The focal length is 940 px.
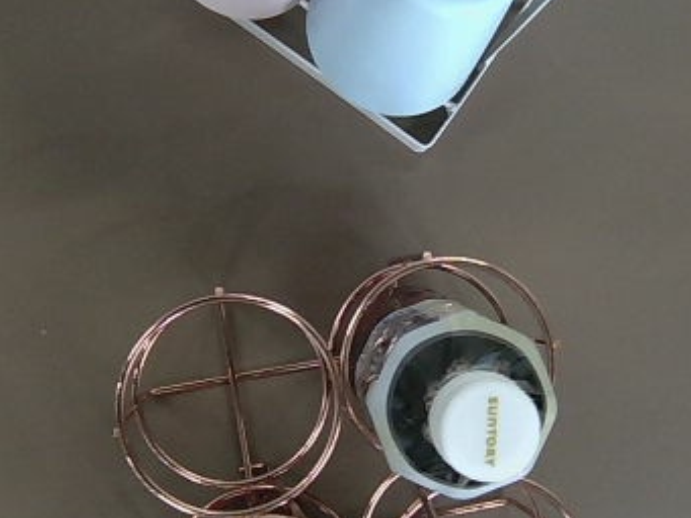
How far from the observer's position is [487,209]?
0.50 m

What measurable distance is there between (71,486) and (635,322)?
1.011ft

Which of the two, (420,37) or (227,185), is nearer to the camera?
(420,37)

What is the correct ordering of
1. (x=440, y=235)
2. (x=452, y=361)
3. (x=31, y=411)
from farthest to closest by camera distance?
(x=440, y=235) > (x=31, y=411) > (x=452, y=361)

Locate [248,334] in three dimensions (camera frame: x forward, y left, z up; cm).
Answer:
(48.5, 5.0, -3.9)

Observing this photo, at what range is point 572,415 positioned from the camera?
0.51 meters

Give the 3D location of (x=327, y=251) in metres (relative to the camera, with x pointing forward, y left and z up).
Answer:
(0.492, 0.009, 0.004)

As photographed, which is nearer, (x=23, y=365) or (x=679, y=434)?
(x=23, y=365)

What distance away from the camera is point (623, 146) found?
51.5 cm

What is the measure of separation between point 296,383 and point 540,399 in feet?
0.52

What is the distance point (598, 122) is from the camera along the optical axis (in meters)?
0.51

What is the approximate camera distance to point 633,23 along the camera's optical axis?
0.52m

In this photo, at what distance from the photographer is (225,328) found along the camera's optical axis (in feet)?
1.58

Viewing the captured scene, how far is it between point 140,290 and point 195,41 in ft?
0.43

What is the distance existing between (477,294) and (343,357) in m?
0.08

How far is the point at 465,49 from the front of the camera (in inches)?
15.26

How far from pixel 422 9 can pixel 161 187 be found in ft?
0.60

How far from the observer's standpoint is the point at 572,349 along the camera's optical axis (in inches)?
19.99

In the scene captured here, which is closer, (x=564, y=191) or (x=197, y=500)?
(x=197, y=500)

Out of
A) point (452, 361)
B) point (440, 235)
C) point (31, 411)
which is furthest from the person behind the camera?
point (440, 235)

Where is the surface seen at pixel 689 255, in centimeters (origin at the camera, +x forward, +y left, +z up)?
(51.8, -19.0, 0.2)

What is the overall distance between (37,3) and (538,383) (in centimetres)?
31.0

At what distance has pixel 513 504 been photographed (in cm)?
49.8
